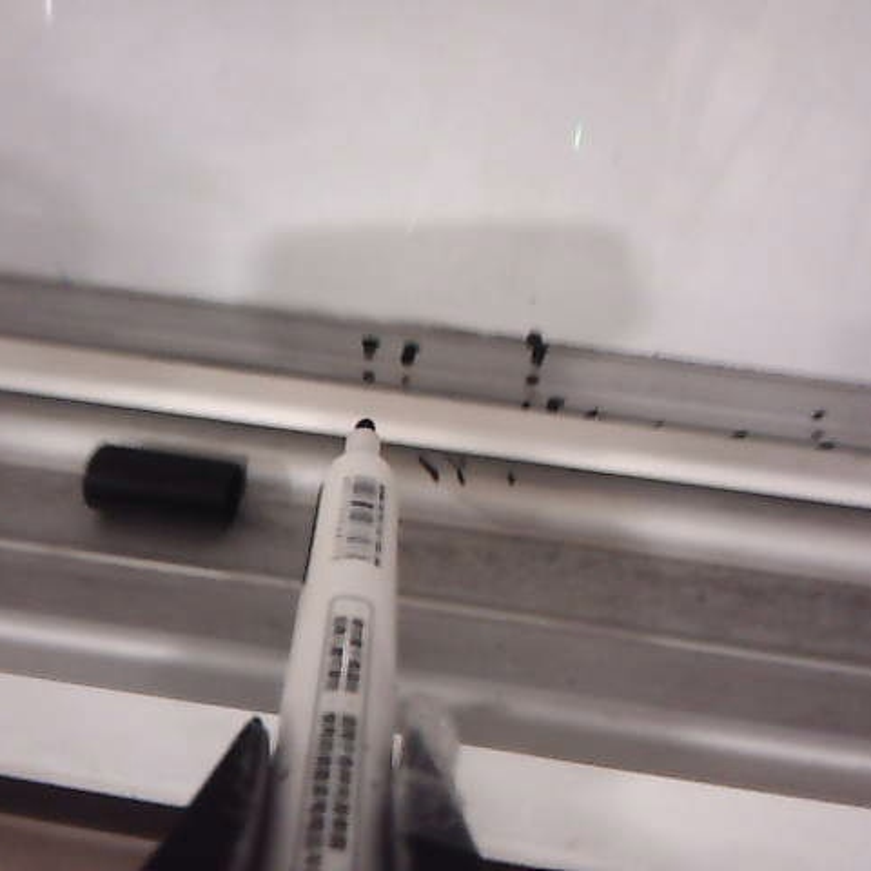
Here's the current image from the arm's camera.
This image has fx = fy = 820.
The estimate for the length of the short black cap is 3.6 centimeters.
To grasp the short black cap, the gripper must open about 1.7 centimeters.
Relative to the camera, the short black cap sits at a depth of 18.1 centimeters.
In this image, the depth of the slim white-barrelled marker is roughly 10.4 centimeters.
